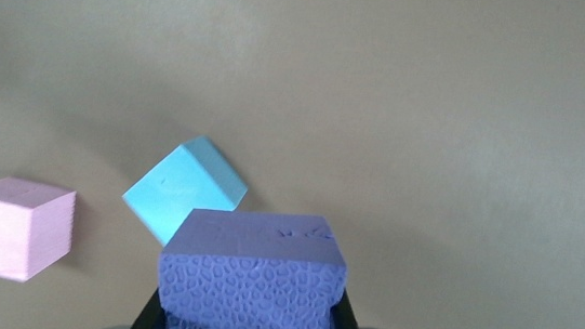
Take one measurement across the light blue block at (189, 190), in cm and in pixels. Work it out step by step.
True size ≈ 8.1 cm
Edge pixels: (145, 227), (226, 161)
Size in pixels = sqrt((226 - 145)^2 + (227 - 161)^2) = 104 px
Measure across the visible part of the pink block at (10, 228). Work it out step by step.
True size ≈ 8.5 cm
Edge pixels: (4, 277), (17, 179)
Size in pixels = sqrt((17 - 4)^2 + (277 - 179)^2) = 99 px
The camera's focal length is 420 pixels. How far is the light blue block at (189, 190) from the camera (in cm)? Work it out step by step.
Distance = focal length * true size / size in pixels = 420 * 8.1 / 104 = 32.7 cm
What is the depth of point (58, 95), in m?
0.357
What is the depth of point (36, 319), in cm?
39.8
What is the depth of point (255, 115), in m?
0.345
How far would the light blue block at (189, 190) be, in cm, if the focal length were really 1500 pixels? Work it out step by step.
Distance = focal length * true size / size in pixels = 1500 * 8.1 / 104 = 116.8 cm
